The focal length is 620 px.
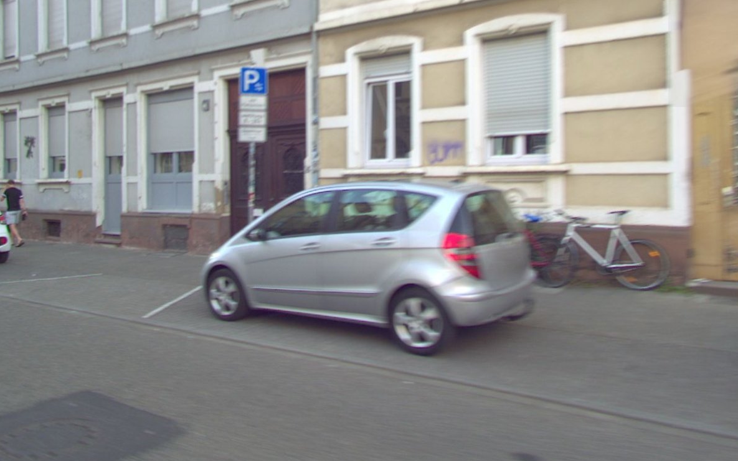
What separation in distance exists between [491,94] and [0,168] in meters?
15.8

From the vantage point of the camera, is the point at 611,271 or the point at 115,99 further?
the point at 115,99

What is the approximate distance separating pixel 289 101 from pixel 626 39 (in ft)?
20.5

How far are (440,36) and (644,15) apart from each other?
3079 millimetres

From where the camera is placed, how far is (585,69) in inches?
359

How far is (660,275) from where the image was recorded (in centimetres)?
871

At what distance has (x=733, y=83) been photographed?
847cm

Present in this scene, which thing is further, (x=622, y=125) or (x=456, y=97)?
(x=456, y=97)

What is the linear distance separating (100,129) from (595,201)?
1225 cm

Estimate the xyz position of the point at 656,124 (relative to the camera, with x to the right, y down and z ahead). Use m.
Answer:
(3.90, -1.42, 8.73)

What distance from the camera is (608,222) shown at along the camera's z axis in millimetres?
9205

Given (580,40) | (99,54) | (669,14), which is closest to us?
(669,14)

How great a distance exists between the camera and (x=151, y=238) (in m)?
14.4

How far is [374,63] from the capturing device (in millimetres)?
11187

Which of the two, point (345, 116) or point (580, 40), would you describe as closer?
point (580, 40)

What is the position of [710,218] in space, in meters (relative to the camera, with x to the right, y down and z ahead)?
(4.56, -0.19, 8.76)

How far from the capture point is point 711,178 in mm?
8718

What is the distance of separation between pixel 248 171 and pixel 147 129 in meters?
2.97

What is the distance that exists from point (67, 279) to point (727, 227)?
10124 millimetres

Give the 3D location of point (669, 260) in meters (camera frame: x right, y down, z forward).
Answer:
(3.95, 0.36, 8.64)

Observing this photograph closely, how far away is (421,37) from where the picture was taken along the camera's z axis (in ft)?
34.2

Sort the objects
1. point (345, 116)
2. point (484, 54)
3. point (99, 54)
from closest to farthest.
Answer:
point (484, 54)
point (345, 116)
point (99, 54)

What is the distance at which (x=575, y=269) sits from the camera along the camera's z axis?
29.0ft
